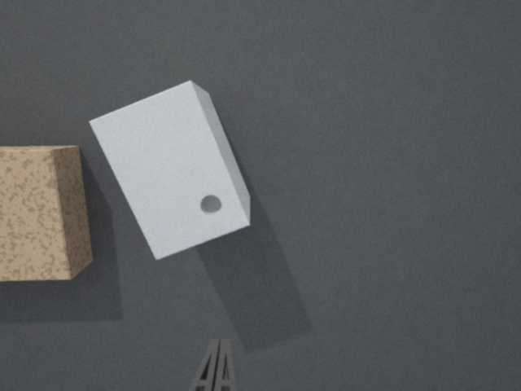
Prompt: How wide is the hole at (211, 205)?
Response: Roughly 0.009 m

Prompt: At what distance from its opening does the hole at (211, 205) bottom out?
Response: Roughly 0.006 m

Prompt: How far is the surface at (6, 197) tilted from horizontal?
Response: Roughly 0 degrees

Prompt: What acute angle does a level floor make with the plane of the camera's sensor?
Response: Roughly 12 degrees

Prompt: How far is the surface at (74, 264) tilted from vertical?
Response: Roughly 0 degrees

